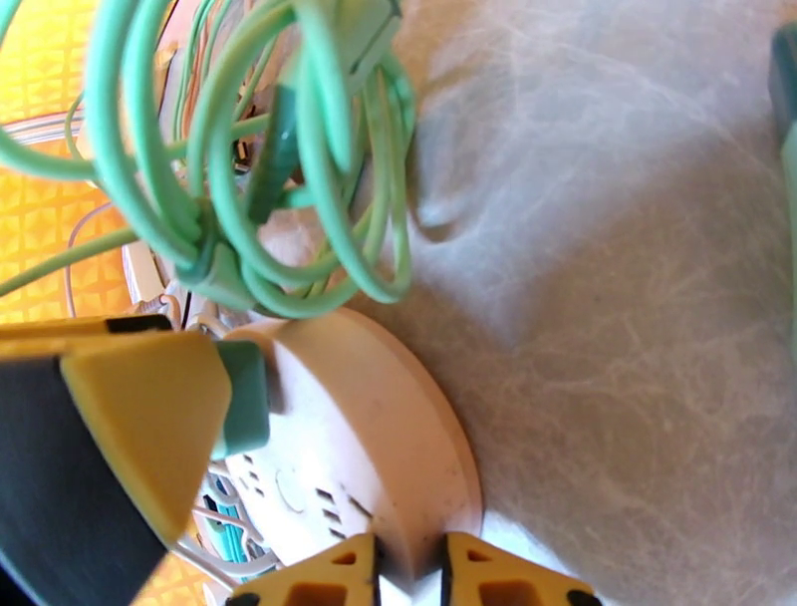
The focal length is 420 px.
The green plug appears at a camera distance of 0.093 metres.
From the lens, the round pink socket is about 0.084 metres away.
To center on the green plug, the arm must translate left.
